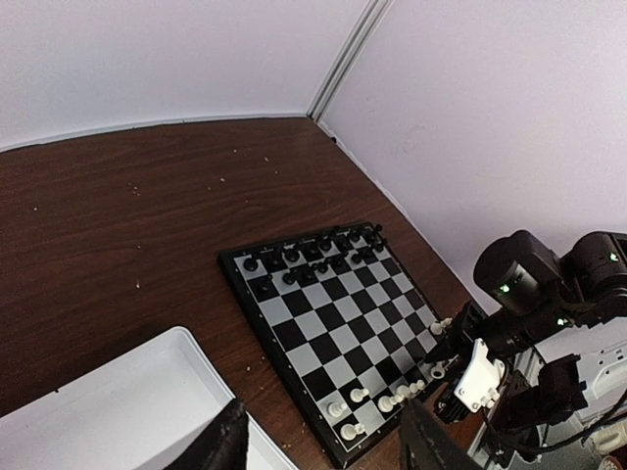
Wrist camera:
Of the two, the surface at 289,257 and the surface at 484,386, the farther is the surface at 289,257.
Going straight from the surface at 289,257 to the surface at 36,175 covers three hundred seventy-nine millimetres.
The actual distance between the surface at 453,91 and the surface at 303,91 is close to three hundred forty-three millimetres.
